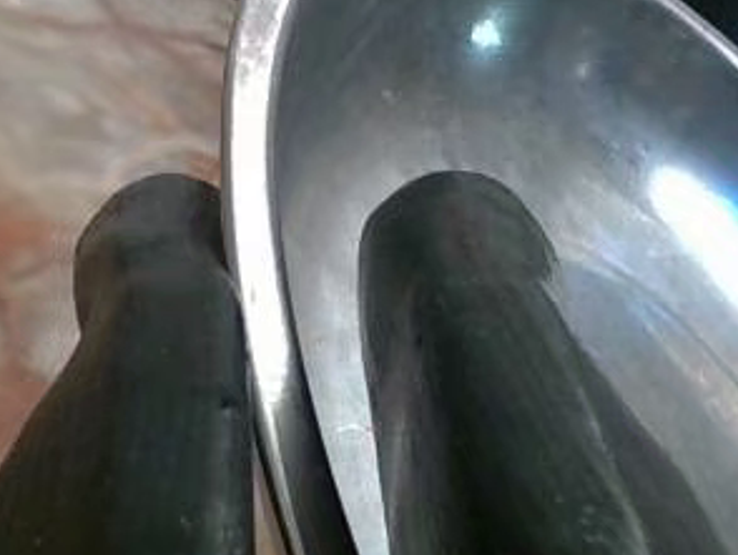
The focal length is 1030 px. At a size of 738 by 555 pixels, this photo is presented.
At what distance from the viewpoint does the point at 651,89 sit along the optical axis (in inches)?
8.47

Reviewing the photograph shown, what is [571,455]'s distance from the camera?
6.8 centimetres

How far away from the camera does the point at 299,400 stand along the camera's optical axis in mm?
85

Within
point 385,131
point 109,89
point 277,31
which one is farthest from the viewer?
point 109,89

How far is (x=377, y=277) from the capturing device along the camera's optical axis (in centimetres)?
9.7

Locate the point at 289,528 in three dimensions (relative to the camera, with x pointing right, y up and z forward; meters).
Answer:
(-0.006, -0.018, 0.077)

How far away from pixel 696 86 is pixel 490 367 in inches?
6.38

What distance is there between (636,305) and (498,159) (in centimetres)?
4.1

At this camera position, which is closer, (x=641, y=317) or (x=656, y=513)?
(x=656, y=513)

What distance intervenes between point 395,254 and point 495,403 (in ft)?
0.09

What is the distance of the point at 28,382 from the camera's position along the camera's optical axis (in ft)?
1.07

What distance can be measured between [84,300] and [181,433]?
0.088 feet

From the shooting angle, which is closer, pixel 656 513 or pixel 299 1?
pixel 656 513

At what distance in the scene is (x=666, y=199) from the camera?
0.22 m

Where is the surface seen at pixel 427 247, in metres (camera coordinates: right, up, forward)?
(0.005, 0.003, 0.090)

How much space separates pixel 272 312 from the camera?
3.48 inches

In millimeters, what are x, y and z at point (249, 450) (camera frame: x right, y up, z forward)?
(-8, -11, 69)

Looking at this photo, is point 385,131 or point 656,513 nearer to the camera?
point 656,513

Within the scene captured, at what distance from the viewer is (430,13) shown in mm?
174

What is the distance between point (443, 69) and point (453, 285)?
105 millimetres

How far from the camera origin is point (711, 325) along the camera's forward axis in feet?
0.71

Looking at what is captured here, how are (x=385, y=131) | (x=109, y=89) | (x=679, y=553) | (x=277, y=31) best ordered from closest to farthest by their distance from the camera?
1. (x=679, y=553)
2. (x=277, y=31)
3. (x=385, y=131)
4. (x=109, y=89)
